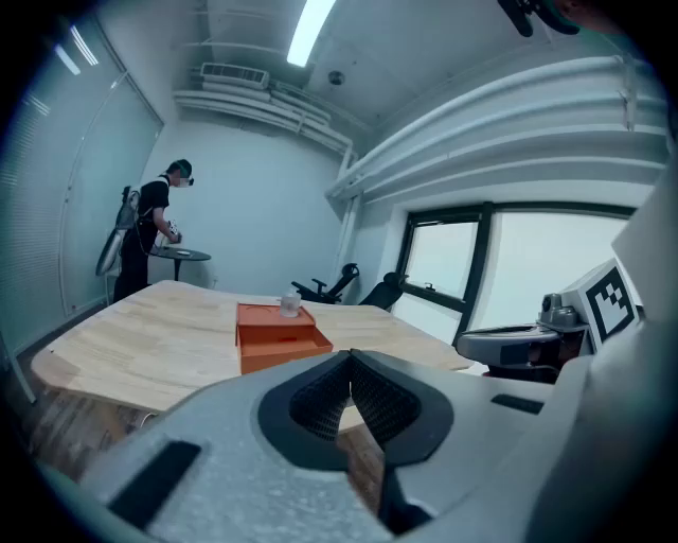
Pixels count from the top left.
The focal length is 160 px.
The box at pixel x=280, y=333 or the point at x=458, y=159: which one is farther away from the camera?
point at x=458, y=159
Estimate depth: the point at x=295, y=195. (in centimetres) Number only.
223.4
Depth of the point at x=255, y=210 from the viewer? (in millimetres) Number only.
2035
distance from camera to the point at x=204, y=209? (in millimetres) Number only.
1709
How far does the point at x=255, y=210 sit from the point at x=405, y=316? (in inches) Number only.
94.1
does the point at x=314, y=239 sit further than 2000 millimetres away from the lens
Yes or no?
Yes
